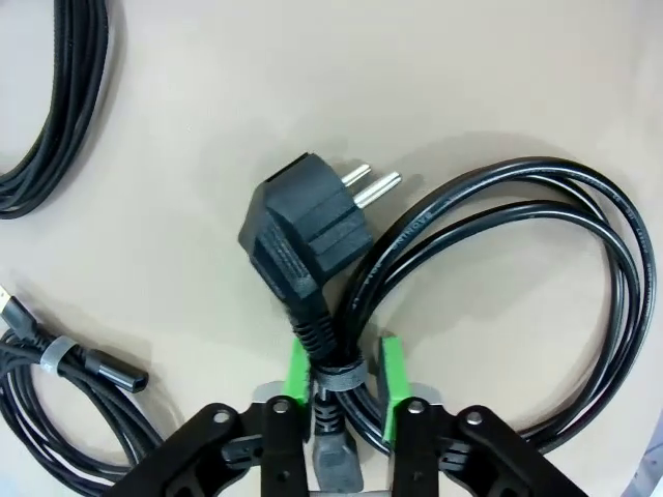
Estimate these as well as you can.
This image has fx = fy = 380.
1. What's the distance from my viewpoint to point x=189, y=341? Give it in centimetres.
15.3 cm
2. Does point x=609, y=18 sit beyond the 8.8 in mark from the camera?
no
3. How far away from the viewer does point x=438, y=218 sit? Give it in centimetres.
13.1 cm
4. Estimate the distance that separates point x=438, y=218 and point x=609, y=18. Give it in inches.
4.6 in
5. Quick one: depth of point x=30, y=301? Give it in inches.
6.1 in
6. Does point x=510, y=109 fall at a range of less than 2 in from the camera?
no
